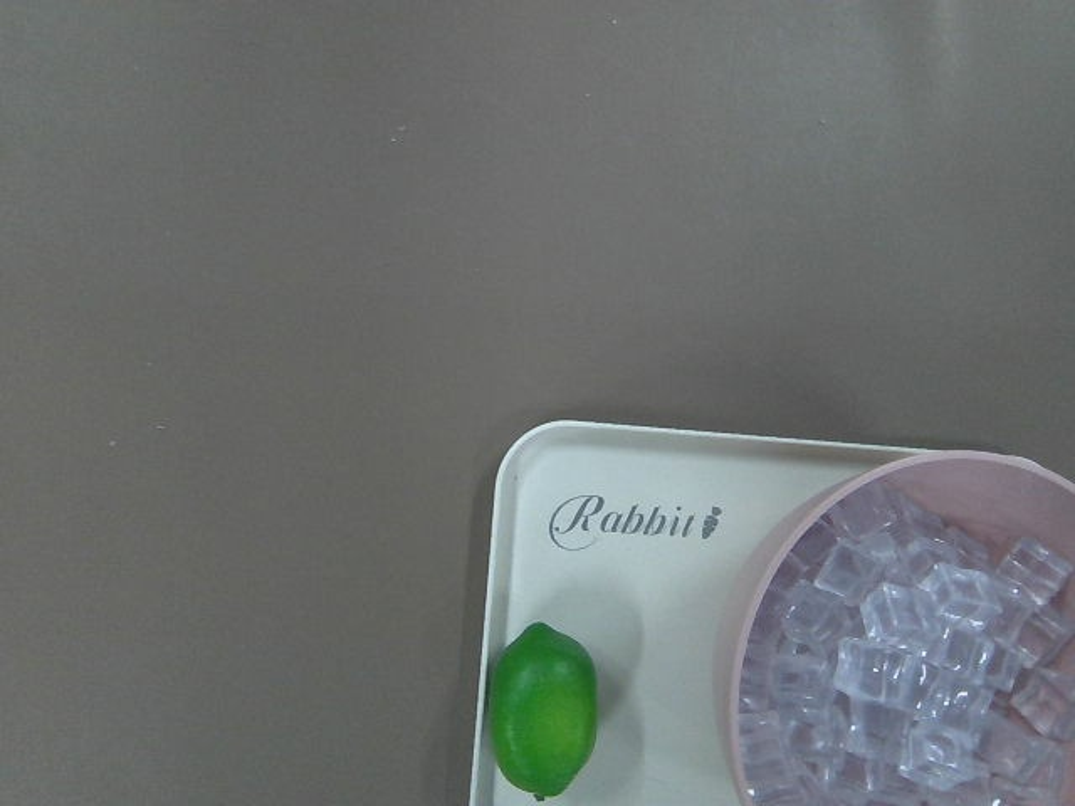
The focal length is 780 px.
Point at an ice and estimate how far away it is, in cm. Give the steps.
Location: (964, 595)
Edge pixels: (936, 566), (989, 618)
Size in pixels = sqrt((989 - 936)**2 + (618 - 566)**2) = 74 px
True size ~ 3.3 cm
Distance from the camera = focal length * true size / size in pixels = 780 * 3.3 / 74 = 34.8 cm
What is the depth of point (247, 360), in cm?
36.6
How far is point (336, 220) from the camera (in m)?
0.377
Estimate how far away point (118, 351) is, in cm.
35.8
